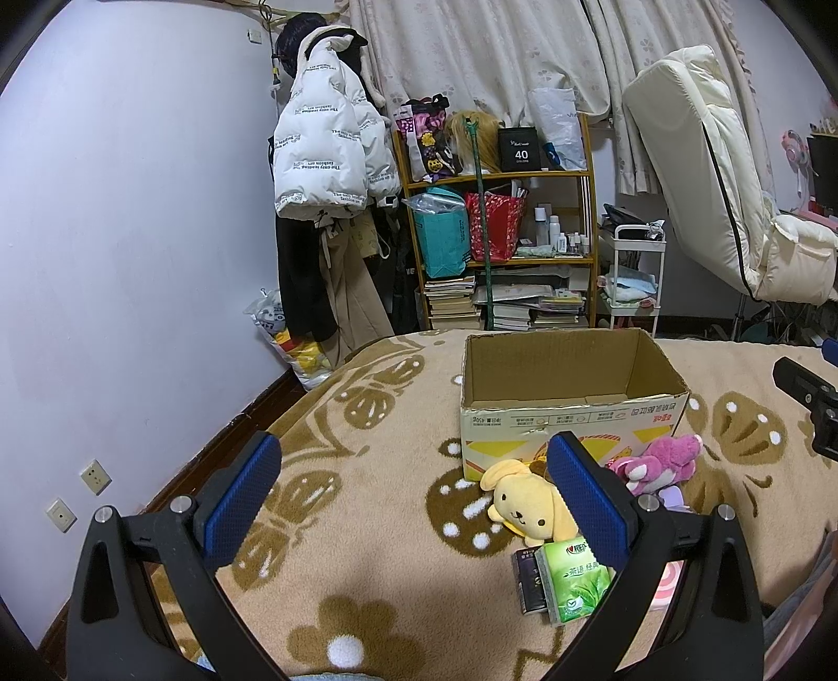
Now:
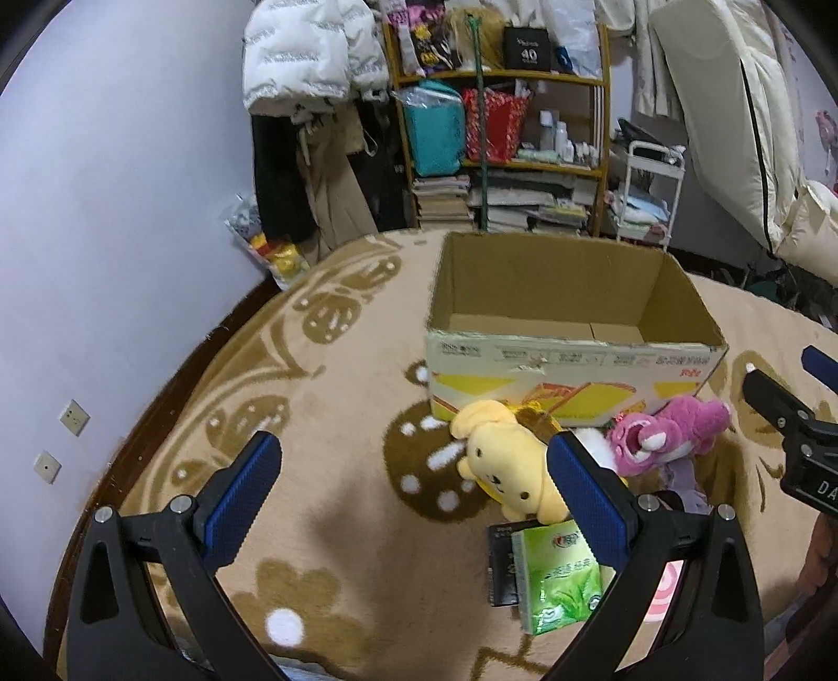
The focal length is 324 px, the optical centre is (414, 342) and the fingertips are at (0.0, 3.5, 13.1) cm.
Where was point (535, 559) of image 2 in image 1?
[554, 564]
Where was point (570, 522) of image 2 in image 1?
[579, 537]
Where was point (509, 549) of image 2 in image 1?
[534, 566]
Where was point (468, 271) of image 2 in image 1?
[484, 365]
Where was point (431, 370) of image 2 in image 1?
[464, 440]
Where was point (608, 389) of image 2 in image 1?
[597, 440]
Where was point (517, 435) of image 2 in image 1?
[531, 480]
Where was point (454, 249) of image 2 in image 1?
[473, 349]
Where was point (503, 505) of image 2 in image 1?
[525, 537]
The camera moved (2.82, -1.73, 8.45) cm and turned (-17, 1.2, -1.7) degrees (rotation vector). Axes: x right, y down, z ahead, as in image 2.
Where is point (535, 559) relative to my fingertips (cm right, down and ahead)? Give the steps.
In image 1: (554, 564)
Lens distortion: too large to triangulate
Depth by eye ~ 15.3 cm
Right of the camera ~ 7.3 cm
Down from the camera ~ 13.1 cm
From the fingertips = (right, down, depth) - fingertips = (7.3, 13.1, 15.3) - (0.0, 3.5, 13.1) = (7.3, 9.6, 2.2) cm
Would the fingertips close on that exact spot? no
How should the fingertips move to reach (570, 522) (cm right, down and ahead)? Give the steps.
In image 1: (579, 537)
Lens distortion: too large to triangulate
Depth by eye ~ 16.5 cm
Right of the camera ~ 9.9 cm
Down from the camera ~ 11.4 cm
From the fingertips = (right, down, depth) - fingertips = (9.9, 11.4, 16.5) - (0.0, 3.5, 13.1) = (9.9, 7.9, 3.4) cm
Would the fingertips close on that exact spot? no
